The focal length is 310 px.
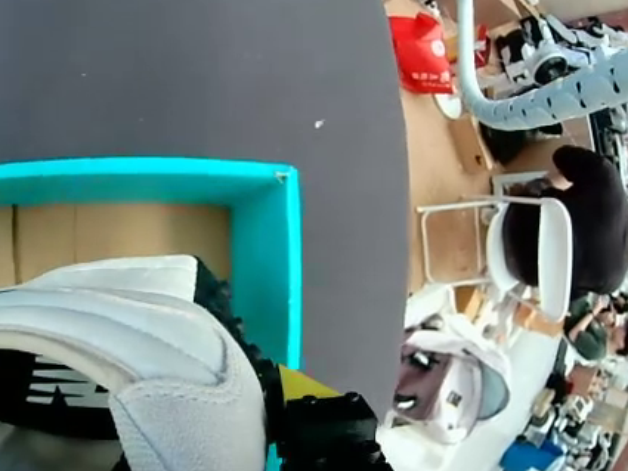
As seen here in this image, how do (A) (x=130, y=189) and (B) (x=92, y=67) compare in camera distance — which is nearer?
(A) (x=130, y=189)

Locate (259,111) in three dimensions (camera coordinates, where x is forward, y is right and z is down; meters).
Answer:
(0.302, -0.052, -0.129)

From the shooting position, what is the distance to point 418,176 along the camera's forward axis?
1.478 m

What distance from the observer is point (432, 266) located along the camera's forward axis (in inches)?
60.13

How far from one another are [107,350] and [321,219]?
0.291m

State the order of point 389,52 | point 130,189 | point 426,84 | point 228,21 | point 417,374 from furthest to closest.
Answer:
point 426,84 → point 417,374 → point 389,52 → point 228,21 → point 130,189

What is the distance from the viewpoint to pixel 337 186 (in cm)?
34.8

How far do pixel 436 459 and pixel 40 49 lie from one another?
1.338 meters

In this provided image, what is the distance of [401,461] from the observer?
84.5 cm

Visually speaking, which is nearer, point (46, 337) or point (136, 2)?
point (46, 337)

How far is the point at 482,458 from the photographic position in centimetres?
87.9

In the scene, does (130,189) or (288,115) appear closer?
(130,189)

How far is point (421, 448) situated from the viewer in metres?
0.853

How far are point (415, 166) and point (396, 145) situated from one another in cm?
116.9

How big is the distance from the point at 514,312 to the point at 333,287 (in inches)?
74.84

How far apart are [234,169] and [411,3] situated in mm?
2056

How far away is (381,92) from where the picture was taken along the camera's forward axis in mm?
381

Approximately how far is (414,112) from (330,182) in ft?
4.468

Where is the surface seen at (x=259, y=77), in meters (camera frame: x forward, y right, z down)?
(0.302, -0.052, -0.170)

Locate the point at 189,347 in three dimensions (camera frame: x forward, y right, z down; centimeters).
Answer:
(7.1, -3.0, 2.9)

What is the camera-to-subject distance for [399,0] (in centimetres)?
144.4

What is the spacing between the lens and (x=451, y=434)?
81.8 cm

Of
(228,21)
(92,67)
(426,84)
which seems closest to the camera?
(92,67)
